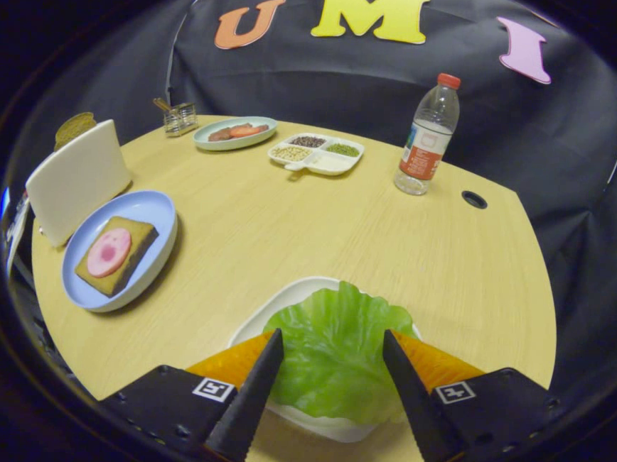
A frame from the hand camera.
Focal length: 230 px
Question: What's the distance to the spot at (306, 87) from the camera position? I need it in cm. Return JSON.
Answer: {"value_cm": 59.0}

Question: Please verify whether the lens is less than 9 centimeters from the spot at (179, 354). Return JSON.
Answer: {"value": false}

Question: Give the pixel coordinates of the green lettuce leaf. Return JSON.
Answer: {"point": [333, 354]}

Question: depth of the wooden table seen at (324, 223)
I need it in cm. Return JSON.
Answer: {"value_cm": 28.3}

